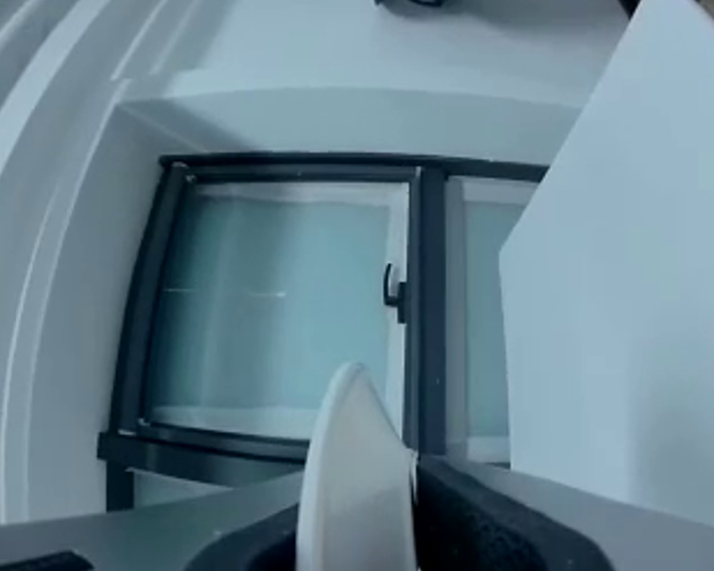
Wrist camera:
Q1. I want the one farther from the camera, the surface at (x=287, y=278) or the surface at (x=638, y=197).
A1. surface at (x=287, y=278)

Q2. I want the one farther from the camera, the surface at (x=243, y=410) or the surface at (x=299, y=211).
A2. surface at (x=299, y=211)

Q3. Can you measure the surface at (x=638, y=197) to the surface at (x=299, y=211) (centimetres)? No need to be exact. Just the number.
A3. 92

Q4. From this vantage point, how far off is the surface at (x=460, y=211) (centimetres)? No need to be exact. Just the number.
A4. 102

Q5. does the camera sit more than 170 cm from the surface at (x=160, y=12)
(yes/no)
A5. No

Q6. the depth at the surface at (x=220, y=334) (centimetres)? No need to be exact. Just the number.
A6. 98

